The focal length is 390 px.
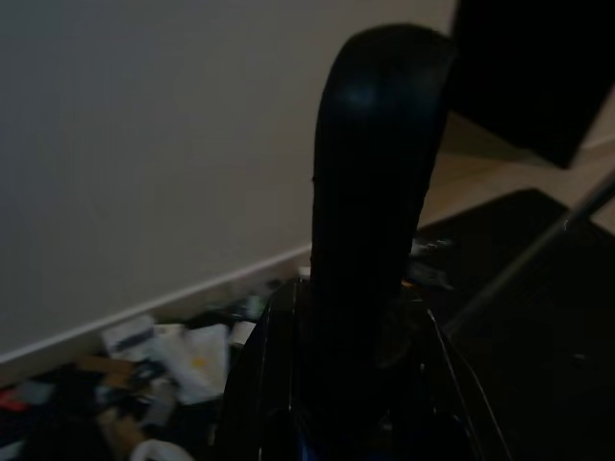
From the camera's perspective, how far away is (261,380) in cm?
6.8

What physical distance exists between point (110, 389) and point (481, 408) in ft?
2.932

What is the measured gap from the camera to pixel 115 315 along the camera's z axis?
32.85 inches

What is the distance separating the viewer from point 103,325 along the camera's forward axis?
0.829 m

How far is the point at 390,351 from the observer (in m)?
0.073

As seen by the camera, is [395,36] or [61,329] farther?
[61,329]

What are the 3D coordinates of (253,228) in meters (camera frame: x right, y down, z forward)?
(-0.125, -0.008, 0.862)

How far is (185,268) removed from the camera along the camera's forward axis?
2.773 ft

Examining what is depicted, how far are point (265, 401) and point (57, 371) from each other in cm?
96.6

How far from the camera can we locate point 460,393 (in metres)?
0.067

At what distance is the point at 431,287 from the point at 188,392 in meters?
0.594

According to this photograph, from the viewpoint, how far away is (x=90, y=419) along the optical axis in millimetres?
725

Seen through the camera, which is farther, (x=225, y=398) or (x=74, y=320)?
(x=74, y=320)

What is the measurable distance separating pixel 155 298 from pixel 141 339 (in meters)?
0.091

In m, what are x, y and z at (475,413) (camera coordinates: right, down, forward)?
(0.027, 0.030, 0.065)

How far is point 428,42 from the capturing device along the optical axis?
6.1cm

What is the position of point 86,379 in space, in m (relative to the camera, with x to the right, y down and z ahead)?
(-0.467, 0.308, 0.816)

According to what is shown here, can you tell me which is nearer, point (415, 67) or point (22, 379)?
point (415, 67)

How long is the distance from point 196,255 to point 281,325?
2.624ft

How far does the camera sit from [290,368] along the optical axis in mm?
69
